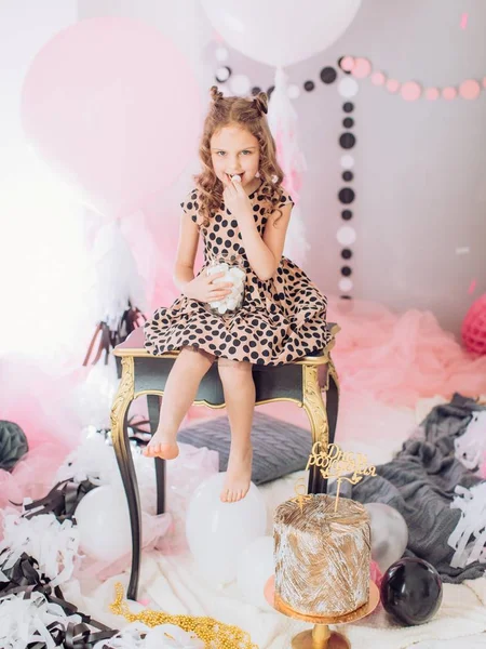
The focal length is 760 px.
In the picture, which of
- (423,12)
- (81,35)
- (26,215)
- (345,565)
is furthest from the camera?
(423,12)

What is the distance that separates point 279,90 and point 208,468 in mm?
1581

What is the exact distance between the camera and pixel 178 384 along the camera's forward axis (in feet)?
5.76

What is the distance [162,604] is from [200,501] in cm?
27

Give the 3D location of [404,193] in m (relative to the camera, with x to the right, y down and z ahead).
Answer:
(0.85, -0.69, 4.02)

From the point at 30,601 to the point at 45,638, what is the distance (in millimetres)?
123

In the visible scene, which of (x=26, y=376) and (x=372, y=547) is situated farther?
(x=26, y=376)

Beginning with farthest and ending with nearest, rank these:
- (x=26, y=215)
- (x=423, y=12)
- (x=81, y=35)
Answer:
(x=423, y=12)
(x=26, y=215)
(x=81, y=35)

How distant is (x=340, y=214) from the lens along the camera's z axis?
411 centimetres

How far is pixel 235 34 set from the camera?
9.66 ft

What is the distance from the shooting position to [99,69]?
244 cm

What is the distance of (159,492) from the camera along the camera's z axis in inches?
88.9

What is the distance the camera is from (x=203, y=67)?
384 centimetres

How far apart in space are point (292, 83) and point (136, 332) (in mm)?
2406

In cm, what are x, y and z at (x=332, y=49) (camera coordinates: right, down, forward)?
(46, -141, 391)

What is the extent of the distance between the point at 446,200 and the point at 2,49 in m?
2.31

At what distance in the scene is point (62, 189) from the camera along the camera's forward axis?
308 centimetres

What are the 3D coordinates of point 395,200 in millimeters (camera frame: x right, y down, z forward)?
(811, -656, 4035)

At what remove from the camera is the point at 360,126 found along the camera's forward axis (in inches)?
157

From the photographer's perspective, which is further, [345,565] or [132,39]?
[132,39]

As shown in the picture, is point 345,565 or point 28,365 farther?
point 28,365

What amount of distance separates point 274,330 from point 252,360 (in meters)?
0.10

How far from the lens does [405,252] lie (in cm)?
409
